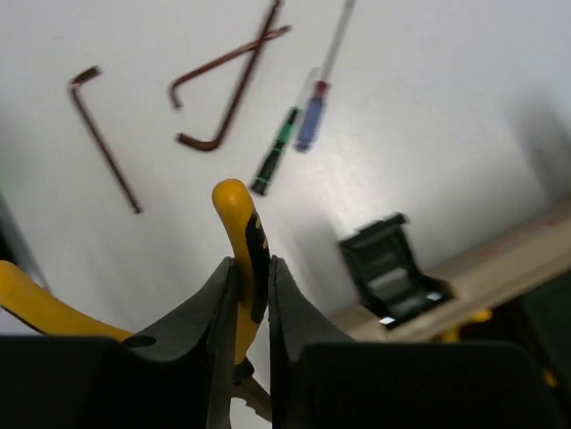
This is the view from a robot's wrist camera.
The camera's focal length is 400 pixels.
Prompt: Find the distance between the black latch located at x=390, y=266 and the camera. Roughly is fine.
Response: 0.30 m.

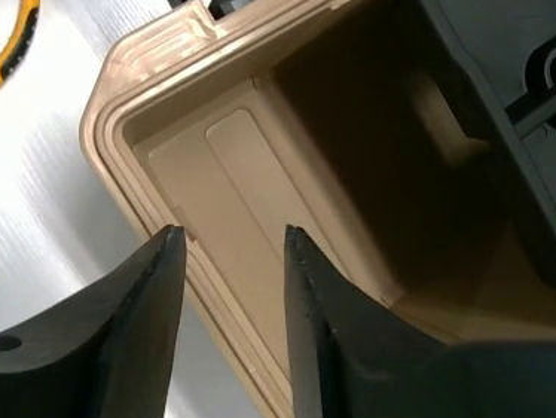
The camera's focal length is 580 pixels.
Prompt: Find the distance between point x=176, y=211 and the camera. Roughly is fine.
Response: 0.39 m.

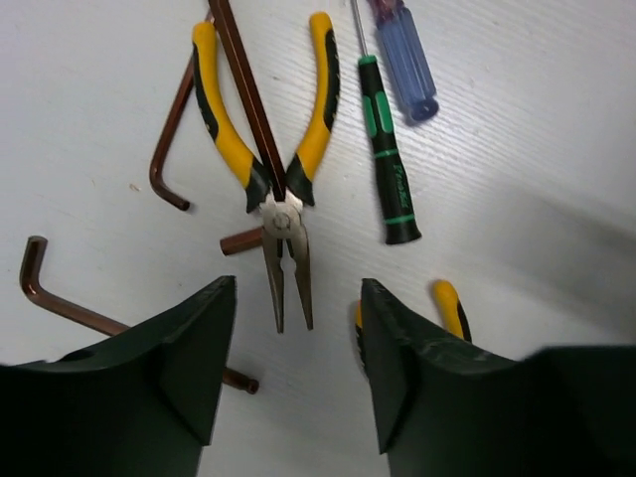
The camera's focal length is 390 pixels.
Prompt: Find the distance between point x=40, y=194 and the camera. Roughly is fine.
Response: 0.23 m.

